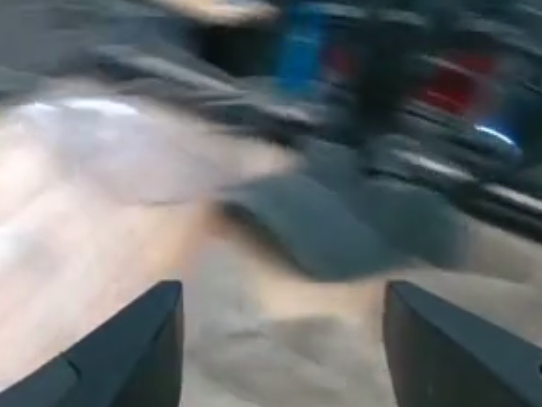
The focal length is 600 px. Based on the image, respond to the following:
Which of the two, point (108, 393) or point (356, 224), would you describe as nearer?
point (108, 393)

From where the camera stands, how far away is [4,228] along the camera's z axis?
424 mm

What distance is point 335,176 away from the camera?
700mm

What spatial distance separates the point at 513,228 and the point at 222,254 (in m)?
0.441

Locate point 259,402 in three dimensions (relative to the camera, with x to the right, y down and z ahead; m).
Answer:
(-0.007, 0.117, 0.352)

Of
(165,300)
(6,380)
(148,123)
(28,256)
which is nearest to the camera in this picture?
(165,300)

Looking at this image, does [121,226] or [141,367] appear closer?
[141,367]

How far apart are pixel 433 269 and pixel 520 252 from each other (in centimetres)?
18.5

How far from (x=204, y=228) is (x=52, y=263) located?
0.155 metres

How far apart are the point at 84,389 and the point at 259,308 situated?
0.381 m

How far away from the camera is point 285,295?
18.54 inches

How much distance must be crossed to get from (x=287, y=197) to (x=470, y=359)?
0.499m

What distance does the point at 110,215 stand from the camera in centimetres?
49.2

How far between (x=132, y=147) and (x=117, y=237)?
0.198 meters

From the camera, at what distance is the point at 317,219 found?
559 mm

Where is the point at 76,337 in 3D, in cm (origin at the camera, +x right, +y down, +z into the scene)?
(-11.6, 8.0, 34.8)

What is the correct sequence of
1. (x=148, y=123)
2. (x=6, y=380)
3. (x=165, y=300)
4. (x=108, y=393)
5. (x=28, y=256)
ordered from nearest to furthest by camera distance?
(x=108, y=393) < (x=165, y=300) < (x=6, y=380) < (x=28, y=256) < (x=148, y=123)

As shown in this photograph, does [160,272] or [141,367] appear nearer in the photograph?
[141,367]

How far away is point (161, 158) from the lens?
0.638 metres

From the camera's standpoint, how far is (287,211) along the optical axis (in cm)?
55.1

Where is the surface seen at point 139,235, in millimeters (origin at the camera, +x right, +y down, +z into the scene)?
(-106, 26, 477)

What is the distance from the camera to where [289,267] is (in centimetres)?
51.5

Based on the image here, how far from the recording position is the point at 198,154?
685mm
